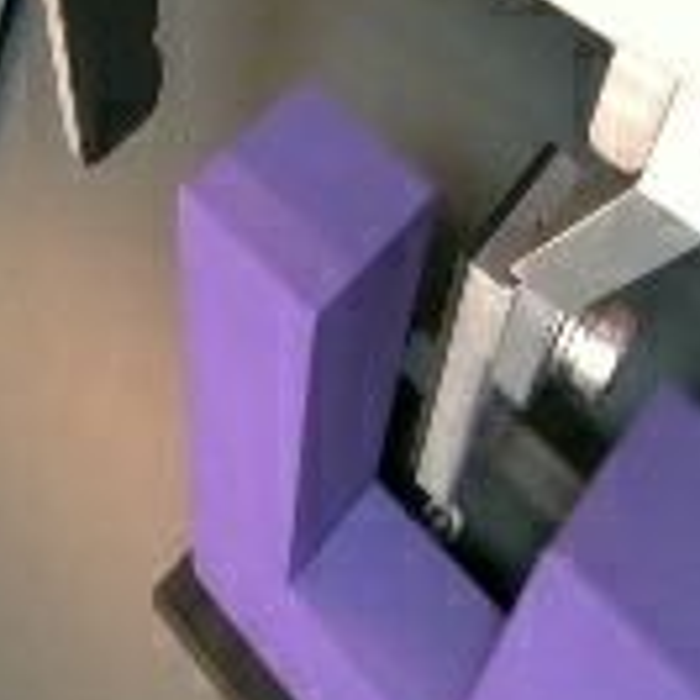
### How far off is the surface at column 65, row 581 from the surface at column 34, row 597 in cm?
That's roughly 1.6 centimetres.

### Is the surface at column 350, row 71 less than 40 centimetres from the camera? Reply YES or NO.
YES

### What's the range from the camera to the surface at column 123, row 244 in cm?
Its depth is about 25.5 centimetres.

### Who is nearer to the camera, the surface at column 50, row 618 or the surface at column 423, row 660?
Looks like the surface at column 423, row 660.

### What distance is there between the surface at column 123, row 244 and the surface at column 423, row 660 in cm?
Roughly 14.3 centimetres in a straight line.

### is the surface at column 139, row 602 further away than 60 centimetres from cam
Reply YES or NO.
NO

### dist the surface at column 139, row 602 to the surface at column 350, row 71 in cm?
I get 13.7 centimetres.

